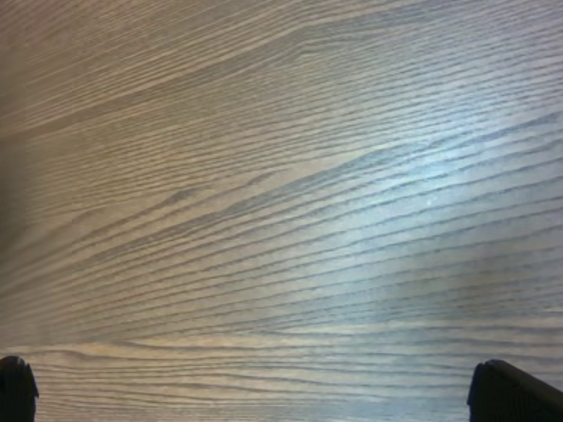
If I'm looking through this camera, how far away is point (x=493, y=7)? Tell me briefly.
I'd estimate 0.311 m.
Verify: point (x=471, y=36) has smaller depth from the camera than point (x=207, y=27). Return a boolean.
true
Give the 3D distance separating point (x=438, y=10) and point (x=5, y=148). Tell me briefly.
About 0.414 m.
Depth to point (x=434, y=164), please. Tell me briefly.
Roughly 0.321 m from the viewpoint.
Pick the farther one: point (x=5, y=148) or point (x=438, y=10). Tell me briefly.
Point (x=5, y=148) is more distant.
